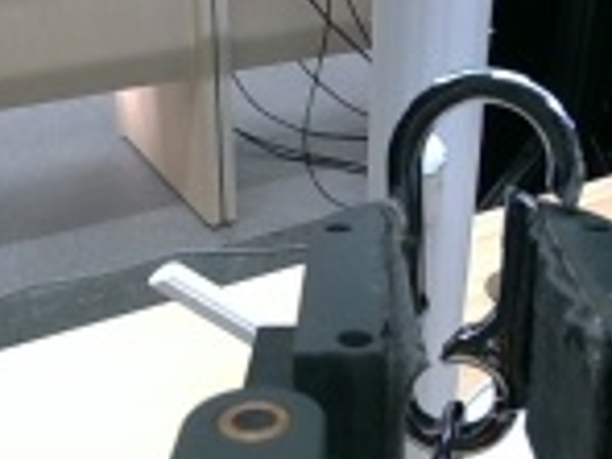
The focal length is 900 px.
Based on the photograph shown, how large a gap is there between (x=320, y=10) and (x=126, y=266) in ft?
2.001

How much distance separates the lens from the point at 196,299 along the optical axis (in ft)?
0.608

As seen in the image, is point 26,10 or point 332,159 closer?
point 26,10

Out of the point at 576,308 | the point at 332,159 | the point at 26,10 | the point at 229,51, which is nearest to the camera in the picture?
the point at 576,308

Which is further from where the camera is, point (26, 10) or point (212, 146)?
point (212, 146)

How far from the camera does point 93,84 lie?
1505 millimetres

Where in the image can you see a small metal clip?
(465, 233)

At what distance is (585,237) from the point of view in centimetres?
9.4

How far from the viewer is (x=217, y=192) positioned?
6.019ft

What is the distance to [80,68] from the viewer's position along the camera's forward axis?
1.476 meters

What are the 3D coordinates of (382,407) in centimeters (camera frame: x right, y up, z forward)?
(0.7, -1.5, 7.8)

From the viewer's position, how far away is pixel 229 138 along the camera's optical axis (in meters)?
1.758

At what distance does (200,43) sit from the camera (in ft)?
5.134

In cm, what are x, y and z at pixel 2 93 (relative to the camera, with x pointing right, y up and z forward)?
(-46.5, 21.1, 142.9)

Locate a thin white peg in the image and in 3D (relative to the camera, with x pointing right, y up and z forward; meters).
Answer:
(204, 299), at (-0.020, -0.014, 0.186)

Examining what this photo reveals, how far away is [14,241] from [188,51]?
562mm

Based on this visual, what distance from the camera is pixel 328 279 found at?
3.53 inches

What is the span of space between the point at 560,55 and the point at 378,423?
1.462 meters

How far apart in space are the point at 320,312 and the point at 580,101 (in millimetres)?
1439
